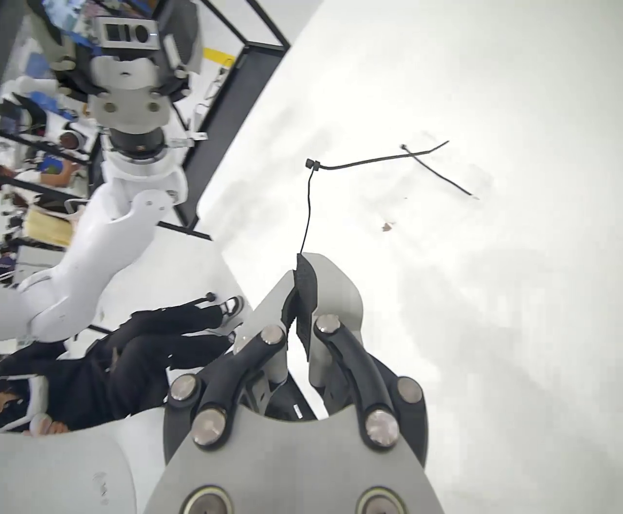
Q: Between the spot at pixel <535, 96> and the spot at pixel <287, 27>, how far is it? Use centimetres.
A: 179
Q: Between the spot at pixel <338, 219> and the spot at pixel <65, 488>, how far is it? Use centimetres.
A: 47
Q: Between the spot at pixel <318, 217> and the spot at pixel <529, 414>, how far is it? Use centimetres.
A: 32
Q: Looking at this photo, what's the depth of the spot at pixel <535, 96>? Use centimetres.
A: 22
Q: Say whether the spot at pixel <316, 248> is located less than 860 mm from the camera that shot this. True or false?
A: true
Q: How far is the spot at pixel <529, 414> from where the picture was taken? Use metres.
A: 0.19
